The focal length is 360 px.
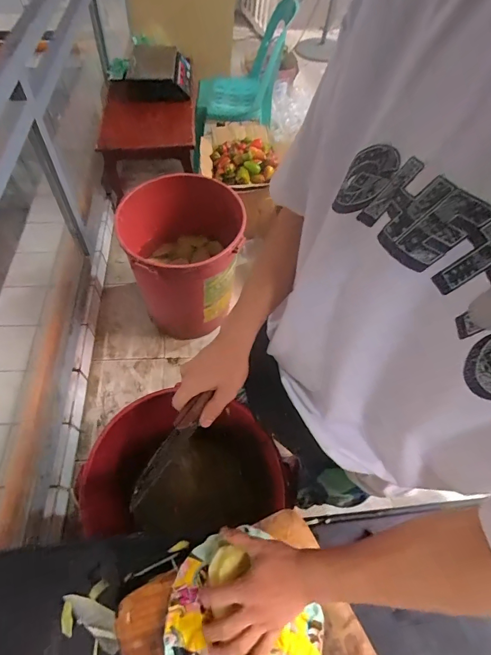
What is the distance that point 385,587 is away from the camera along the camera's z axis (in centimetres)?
39.1

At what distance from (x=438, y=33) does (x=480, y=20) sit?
0.074 feet

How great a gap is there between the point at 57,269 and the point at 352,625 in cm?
153.8

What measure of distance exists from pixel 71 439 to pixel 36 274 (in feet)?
2.480

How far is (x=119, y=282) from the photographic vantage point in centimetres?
164.7

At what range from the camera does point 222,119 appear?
1.827m

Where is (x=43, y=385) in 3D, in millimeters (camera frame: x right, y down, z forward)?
(-746, 206, 1220)

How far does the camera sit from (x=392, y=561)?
387 mm

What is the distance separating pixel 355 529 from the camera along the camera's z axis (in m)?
0.582

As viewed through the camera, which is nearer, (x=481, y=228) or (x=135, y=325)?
(x=481, y=228)

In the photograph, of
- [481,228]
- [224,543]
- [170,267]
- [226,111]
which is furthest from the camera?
[226,111]

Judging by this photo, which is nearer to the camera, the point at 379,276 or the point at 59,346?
the point at 379,276

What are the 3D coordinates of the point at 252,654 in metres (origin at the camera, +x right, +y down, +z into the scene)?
(0.003, 0.398, 0.453)

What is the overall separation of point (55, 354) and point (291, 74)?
2.378 metres

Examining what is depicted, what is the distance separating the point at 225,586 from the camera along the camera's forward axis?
0.461 metres

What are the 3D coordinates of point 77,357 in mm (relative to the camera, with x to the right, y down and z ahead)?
(-674, 112, 1335)

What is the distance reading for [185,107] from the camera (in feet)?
5.532

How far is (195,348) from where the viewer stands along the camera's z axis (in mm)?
1552

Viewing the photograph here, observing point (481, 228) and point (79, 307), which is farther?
point (79, 307)

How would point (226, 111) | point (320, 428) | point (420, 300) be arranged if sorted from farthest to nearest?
point (226, 111) → point (320, 428) → point (420, 300)

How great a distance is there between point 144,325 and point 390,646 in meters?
1.363

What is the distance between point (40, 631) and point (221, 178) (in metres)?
1.582

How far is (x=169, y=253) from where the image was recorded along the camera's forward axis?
147.3 centimetres
